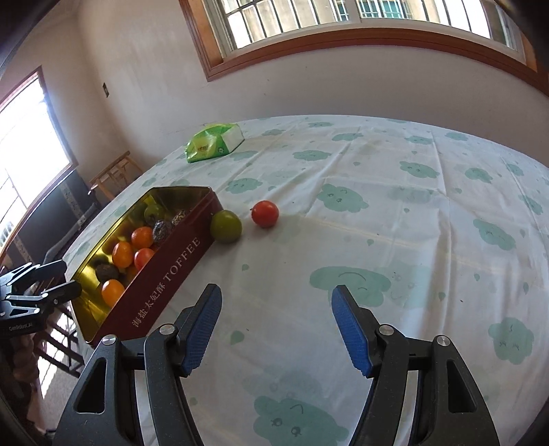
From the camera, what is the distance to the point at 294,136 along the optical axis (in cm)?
44.5

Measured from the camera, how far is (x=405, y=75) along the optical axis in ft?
1.446

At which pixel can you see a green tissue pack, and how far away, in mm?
[214,141], 442 mm

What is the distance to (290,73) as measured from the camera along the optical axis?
66.0cm

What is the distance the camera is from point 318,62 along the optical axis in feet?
1.875

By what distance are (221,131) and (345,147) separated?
0.282 meters

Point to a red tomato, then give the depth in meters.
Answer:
(264, 213), 0.231 meters

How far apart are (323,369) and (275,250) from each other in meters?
0.125

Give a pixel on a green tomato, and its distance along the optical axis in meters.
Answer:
(225, 225), 0.223 meters

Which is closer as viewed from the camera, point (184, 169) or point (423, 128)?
point (423, 128)

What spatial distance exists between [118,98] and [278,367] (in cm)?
261.1

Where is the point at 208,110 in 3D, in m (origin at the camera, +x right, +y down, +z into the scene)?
(-0.387, -0.700, 1.026)

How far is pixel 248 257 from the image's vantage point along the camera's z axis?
218 millimetres

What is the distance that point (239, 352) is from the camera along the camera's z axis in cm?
14.7

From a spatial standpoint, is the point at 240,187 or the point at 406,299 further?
the point at 240,187

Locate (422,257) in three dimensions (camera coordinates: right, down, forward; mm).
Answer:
(137, 23, 160)

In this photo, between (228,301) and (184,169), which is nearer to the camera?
(228,301)

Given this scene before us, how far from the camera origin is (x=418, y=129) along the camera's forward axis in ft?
1.158

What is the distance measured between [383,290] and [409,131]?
0.392 m

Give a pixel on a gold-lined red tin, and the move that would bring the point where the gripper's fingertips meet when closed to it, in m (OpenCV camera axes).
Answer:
(165,271), offset (-0.114, 0.003, 0.064)

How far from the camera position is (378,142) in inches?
13.23

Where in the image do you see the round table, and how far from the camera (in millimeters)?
(412,223), 192 millimeters
